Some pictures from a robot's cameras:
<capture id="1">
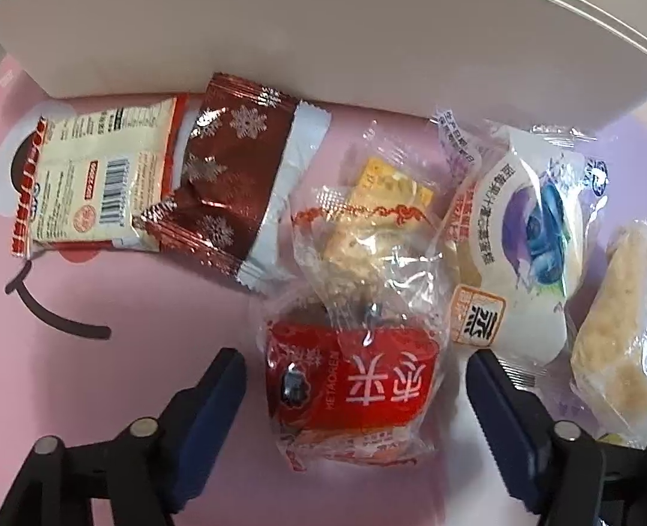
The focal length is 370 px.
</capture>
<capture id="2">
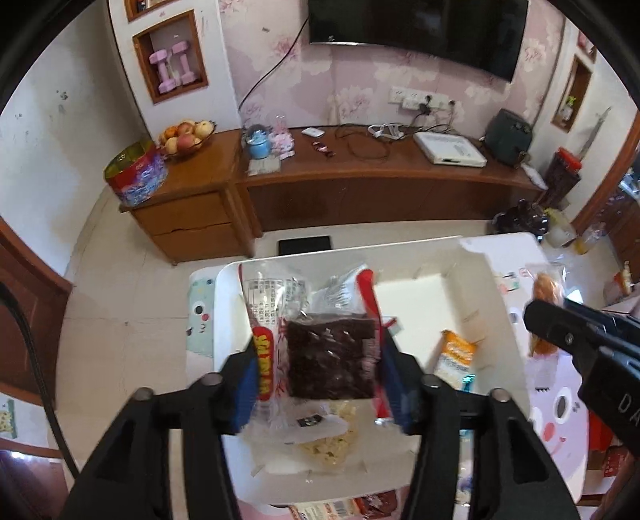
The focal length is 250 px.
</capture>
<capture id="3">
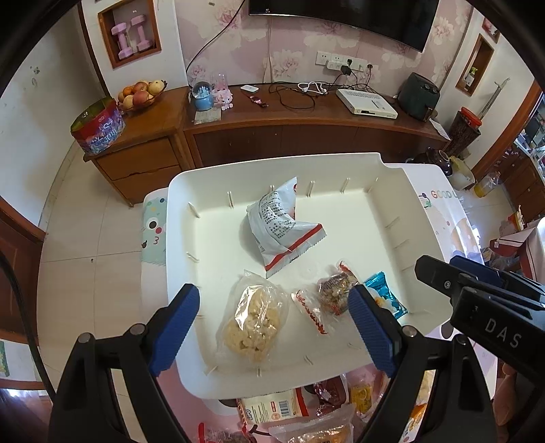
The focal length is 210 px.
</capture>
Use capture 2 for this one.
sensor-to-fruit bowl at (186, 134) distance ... 74.2 cm.
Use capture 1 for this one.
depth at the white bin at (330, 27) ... 10.5 cm.
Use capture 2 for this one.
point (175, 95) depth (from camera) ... 71.8 cm.
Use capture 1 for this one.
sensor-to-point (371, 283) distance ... 9.8 cm.
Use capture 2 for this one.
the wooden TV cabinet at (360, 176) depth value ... 92.7 cm.
